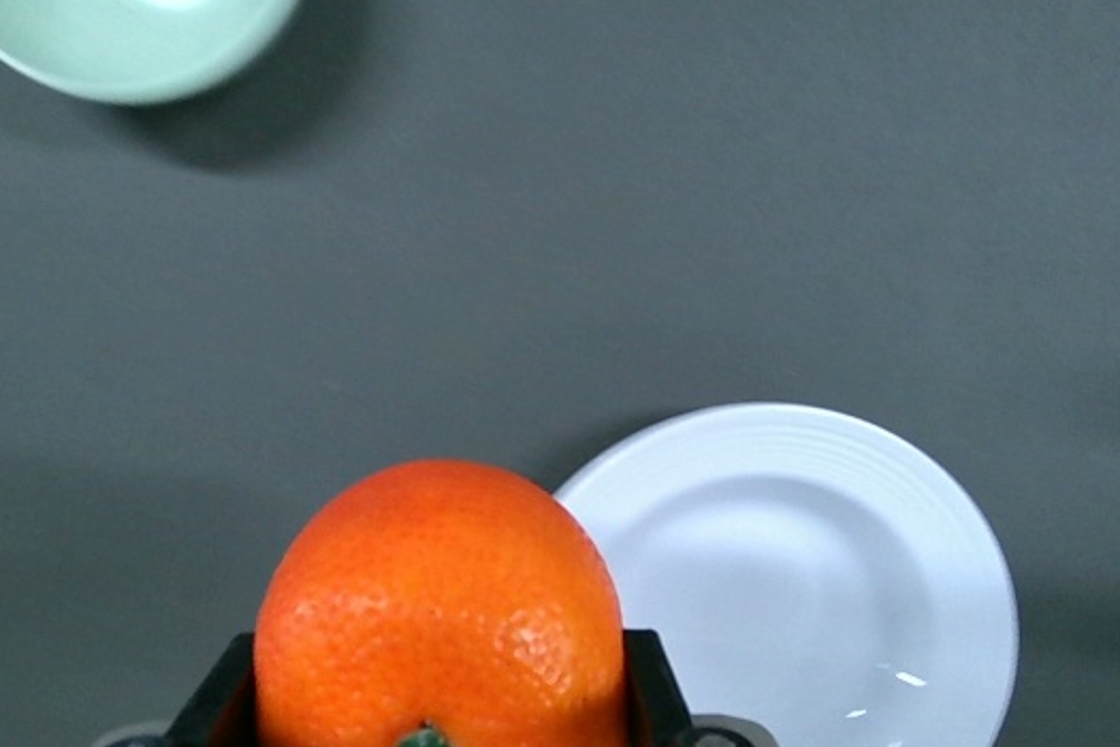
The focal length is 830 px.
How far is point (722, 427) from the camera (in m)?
0.332
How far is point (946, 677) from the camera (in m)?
0.356
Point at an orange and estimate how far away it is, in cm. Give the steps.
Location: (440, 632)
Opposite edges: (254, 671), (621, 671)
Size in pixels = 621 - 254 = 367 px
Actual size: about 6.1 cm
Distance from the camera = focal length * actual size / size in pixels = 830 * 6.1 / 367 = 13.8 cm
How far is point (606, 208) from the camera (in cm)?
34.9
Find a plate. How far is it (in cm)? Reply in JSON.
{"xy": [820, 579], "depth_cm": 36.5}
